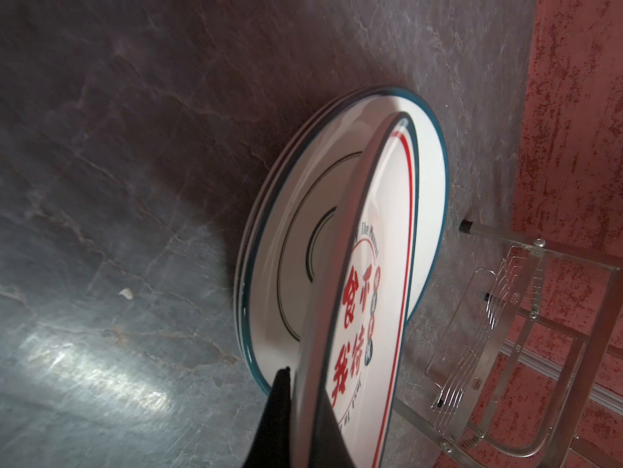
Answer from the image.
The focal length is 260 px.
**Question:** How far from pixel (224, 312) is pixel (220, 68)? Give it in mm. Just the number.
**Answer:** 114

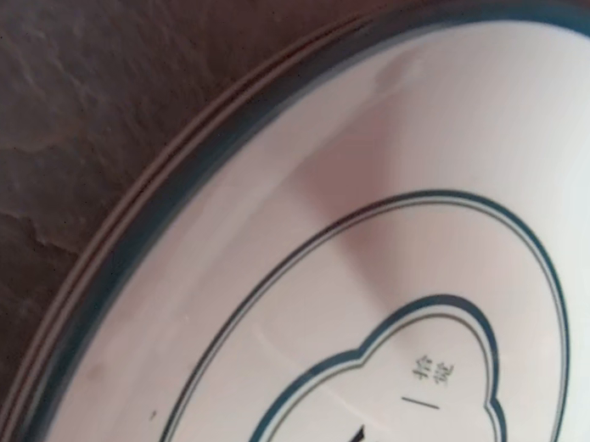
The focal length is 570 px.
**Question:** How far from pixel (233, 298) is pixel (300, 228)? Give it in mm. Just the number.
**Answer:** 17

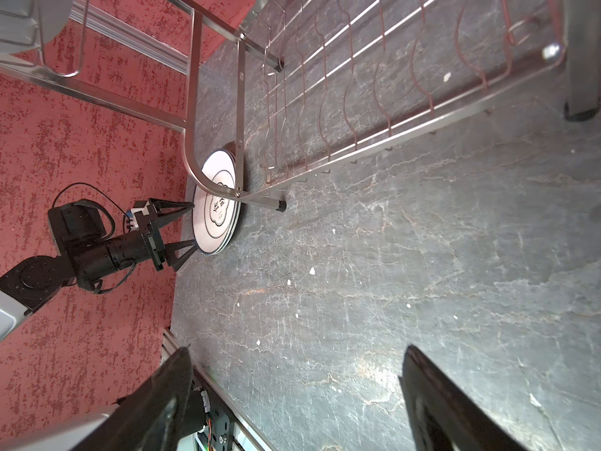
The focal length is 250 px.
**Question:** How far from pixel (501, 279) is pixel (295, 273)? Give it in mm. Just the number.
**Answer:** 227

